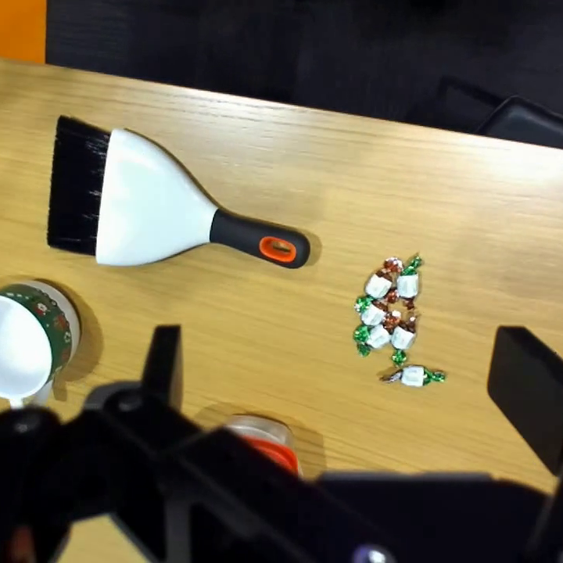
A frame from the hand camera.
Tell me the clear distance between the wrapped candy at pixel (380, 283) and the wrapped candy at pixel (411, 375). 3.1 inches
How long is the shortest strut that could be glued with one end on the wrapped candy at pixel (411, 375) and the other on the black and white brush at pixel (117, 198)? 5.8 inches
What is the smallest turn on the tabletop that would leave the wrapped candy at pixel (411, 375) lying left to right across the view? 1°
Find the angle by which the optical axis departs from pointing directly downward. 19°
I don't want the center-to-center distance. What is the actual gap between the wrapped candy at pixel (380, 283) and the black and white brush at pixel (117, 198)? 2.6 inches
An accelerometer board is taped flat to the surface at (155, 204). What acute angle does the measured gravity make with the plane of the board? 89°
